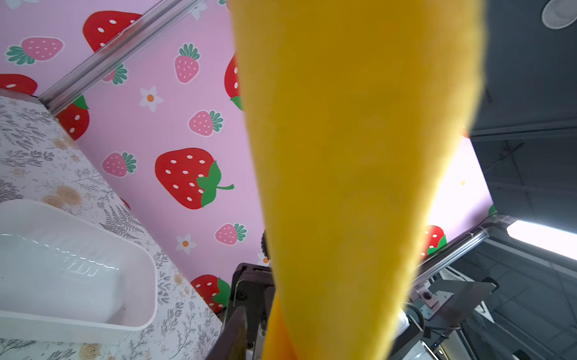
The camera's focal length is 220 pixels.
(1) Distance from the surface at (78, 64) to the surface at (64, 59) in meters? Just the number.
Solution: 0.032
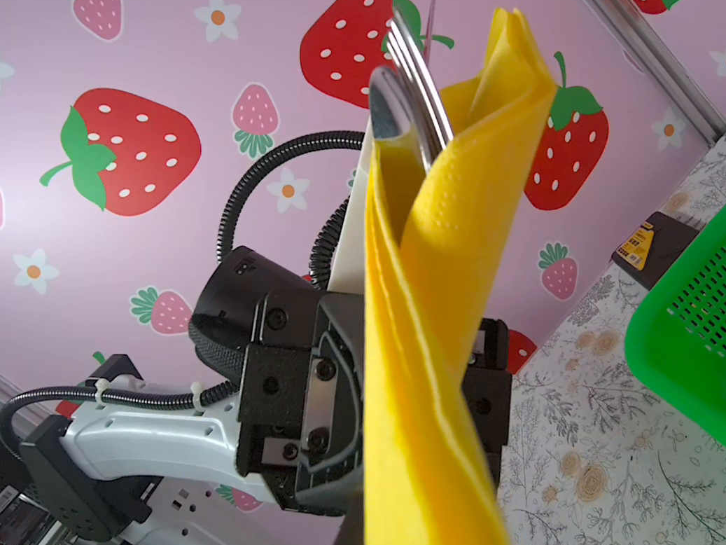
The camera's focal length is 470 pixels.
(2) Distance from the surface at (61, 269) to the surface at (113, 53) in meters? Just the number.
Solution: 0.300
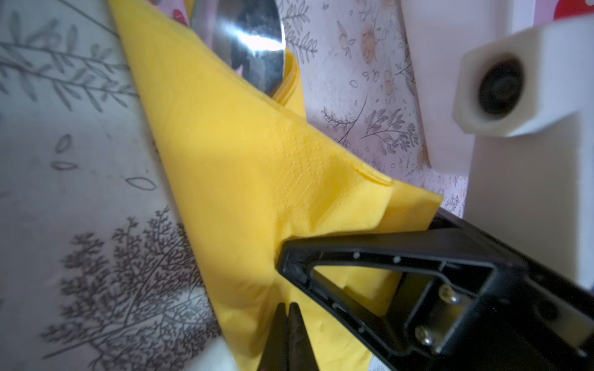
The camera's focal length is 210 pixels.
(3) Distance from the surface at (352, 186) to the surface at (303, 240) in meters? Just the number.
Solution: 0.030
